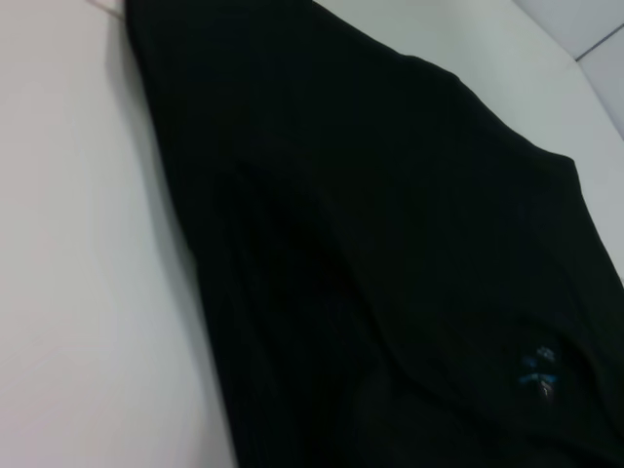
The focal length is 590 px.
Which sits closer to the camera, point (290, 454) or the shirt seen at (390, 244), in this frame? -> point (290, 454)
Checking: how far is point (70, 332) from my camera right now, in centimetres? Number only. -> 18.6
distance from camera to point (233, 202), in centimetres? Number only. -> 26.1
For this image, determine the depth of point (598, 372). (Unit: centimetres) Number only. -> 40.9
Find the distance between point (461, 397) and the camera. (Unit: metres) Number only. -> 0.296
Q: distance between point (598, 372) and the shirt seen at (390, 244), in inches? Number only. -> 7.5
